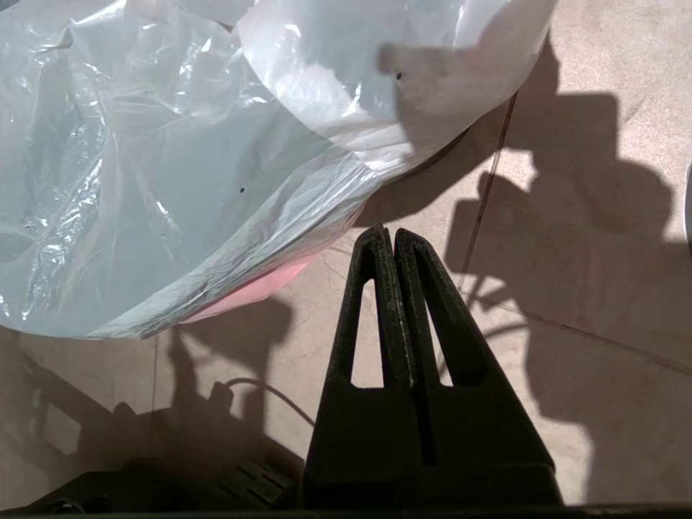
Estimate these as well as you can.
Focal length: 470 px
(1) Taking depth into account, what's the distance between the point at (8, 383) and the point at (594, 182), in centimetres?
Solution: I'd say 79.1 cm.
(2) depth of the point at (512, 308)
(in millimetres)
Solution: 348 mm, roughly.
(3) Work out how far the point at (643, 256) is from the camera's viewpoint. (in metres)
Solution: Roughly 0.303 m.
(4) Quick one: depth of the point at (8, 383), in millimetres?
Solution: The depth is 683 mm.
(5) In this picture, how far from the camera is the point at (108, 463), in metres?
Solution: I'd estimate 0.619 m.
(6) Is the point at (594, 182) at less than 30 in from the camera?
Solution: Yes.
